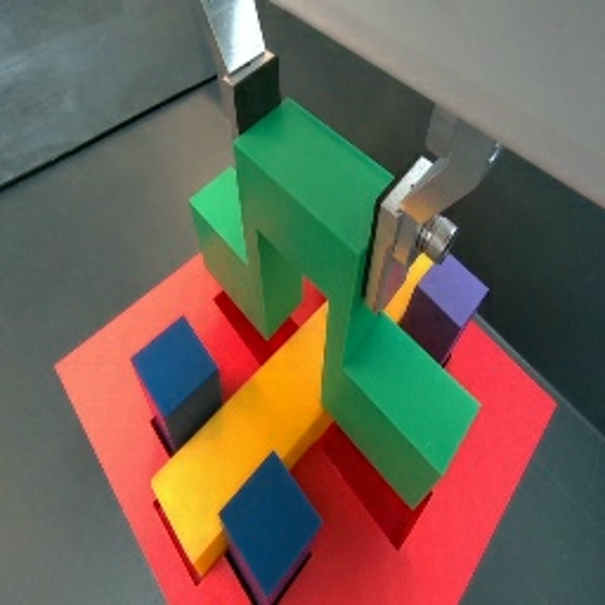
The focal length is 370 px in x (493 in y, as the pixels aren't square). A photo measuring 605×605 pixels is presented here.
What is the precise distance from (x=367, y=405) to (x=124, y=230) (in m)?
0.285

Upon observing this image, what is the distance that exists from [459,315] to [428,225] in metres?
0.108

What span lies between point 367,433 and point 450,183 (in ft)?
0.336

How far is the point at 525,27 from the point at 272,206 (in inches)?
3.66

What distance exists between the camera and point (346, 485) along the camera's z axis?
20.7 cm

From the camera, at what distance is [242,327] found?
0.976 ft

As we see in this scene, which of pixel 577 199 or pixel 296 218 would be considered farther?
pixel 577 199

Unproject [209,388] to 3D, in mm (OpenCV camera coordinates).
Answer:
(-42, 31, 178)

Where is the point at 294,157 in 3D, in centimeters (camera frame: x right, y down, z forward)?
(-0.1, -3.9, 13.4)

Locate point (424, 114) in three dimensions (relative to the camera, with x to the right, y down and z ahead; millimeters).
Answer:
(112, -123, 319)

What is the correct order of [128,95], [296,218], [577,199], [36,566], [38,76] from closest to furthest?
[296,218]
[36,566]
[577,199]
[38,76]
[128,95]

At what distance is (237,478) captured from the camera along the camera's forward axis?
0.178 m

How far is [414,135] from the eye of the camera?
0.332m

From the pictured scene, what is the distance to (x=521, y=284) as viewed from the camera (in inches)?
11.89

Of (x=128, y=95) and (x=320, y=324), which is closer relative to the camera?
(x=320, y=324)

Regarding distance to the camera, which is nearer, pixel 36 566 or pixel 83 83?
pixel 36 566

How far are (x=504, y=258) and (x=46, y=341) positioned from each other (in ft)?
1.239

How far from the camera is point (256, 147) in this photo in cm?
13.6

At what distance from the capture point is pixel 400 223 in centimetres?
10.2

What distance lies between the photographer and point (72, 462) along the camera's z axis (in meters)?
0.253

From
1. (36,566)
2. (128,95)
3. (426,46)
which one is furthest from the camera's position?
(128,95)

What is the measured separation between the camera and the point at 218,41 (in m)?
0.125
